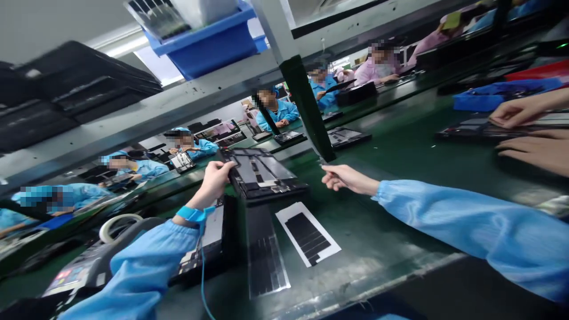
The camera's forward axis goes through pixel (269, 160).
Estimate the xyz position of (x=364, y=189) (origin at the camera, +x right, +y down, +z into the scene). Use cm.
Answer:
(18.8, 7.7, 27.4)

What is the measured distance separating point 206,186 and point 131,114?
31.9cm

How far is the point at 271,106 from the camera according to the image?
1.320 m

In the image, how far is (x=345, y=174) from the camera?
11.43 inches

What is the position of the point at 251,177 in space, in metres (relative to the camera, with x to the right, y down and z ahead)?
(-0.039, 0.047, 0.294)

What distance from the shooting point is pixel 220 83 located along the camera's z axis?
0.345 meters

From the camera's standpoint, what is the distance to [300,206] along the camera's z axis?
0.362 m

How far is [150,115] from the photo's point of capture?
0.354 m

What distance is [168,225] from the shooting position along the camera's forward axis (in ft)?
0.695

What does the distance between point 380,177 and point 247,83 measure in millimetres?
890

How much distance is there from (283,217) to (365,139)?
0.483 m

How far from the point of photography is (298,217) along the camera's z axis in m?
0.339

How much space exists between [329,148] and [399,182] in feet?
0.807

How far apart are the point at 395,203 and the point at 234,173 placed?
0.959 ft

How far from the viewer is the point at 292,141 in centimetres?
84.1

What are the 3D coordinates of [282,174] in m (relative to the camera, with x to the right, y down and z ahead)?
(0.031, 0.046, 0.333)

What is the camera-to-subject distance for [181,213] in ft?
0.754
